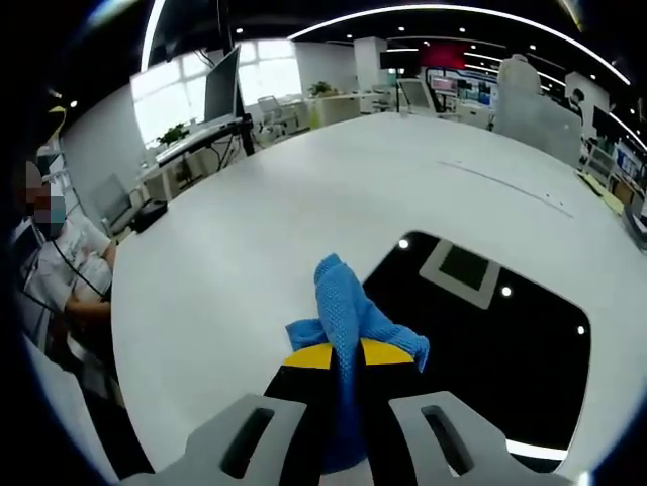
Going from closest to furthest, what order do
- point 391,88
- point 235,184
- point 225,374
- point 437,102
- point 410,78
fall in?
point 225,374 → point 235,184 → point 410,78 → point 437,102 → point 391,88

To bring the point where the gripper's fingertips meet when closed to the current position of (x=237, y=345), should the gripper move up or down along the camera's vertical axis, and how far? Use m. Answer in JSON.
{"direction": "down", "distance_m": 0.018}

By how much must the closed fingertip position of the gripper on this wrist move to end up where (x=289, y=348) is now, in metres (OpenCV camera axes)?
(-0.044, 0.014, 0.007)

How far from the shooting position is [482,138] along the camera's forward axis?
51.9 centimetres

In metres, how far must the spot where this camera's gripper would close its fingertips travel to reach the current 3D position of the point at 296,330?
0.037

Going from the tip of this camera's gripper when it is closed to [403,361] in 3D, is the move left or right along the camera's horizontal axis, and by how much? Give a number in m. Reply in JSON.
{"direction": "right", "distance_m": 0.017}

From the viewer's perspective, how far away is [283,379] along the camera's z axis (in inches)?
2.70

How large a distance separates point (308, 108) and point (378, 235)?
161.29 inches

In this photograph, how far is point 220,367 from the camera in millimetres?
124

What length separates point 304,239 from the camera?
219 millimetres

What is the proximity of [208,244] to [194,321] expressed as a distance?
4.49 inches

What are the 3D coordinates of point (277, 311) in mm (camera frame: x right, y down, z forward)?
(-46, 49, 159)

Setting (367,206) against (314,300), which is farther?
(367,206)

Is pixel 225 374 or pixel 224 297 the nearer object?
pixel 225 374

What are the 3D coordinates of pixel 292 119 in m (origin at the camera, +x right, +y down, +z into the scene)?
(-0.873, -2.573, 3.651)

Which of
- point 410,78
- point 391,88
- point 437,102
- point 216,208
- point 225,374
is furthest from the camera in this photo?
point 391,88

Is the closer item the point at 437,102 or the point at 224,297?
the point at 224,297

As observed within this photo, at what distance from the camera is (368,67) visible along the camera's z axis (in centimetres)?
419.1

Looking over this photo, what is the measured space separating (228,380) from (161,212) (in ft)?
1.366

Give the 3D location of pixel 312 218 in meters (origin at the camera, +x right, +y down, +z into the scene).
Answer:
(-0.027, -0.035, 0.245)

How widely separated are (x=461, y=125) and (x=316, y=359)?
977 millimetres

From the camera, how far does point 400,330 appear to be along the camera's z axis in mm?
114

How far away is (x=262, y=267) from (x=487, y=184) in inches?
13.78

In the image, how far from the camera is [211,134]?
44.8 centimetres

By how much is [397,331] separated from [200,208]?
0.371 metres

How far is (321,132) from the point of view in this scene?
0.611 m

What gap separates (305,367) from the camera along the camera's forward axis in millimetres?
78
